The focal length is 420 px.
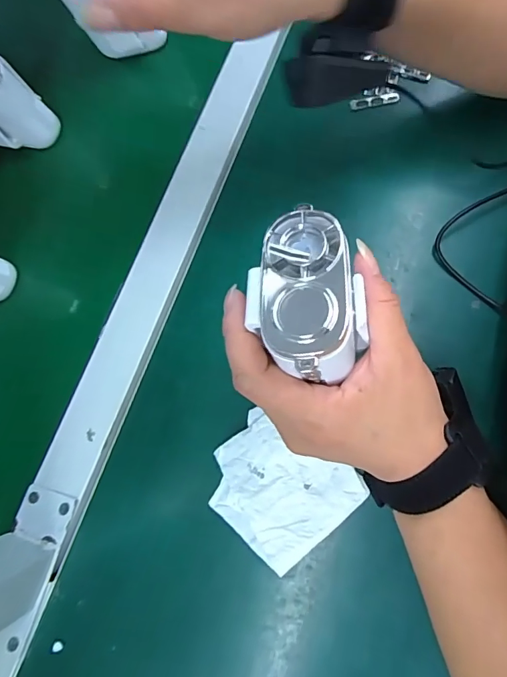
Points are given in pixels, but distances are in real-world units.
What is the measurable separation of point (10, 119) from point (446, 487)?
422 millimetres

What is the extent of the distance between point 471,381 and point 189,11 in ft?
0.924

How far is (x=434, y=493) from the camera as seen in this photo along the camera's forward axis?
0.708 feet

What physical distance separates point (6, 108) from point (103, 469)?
0.295 metres

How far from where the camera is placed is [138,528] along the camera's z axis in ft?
1.108

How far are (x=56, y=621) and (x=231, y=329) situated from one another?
0.267m

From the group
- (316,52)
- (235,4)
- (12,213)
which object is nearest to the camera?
(235,4)

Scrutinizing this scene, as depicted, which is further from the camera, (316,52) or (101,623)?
(101,623)

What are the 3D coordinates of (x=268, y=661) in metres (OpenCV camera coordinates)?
(0.016, 0.201, 0.309)

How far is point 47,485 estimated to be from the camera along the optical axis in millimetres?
352

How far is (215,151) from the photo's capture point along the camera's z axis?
0.345 meters

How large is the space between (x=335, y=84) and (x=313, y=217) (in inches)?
4.63

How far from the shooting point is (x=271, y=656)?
308mm

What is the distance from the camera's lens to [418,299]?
30.9cm

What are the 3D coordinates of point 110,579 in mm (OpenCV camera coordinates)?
(-91, 158, 338)

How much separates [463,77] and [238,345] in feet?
0.839

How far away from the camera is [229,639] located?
31.8cm

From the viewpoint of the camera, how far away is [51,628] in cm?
34.1

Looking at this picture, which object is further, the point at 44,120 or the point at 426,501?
the point at 44,120

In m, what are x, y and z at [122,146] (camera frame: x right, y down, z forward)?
(-0.134, -0.211, 0.448)

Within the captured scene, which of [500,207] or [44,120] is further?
[44,120]

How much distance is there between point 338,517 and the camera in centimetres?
30.1

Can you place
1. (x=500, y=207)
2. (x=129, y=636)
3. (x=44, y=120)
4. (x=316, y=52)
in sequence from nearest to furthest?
(x=316, y=52)
(x=500, y=207)
(x=129, y=636)
(x=44, y=120)
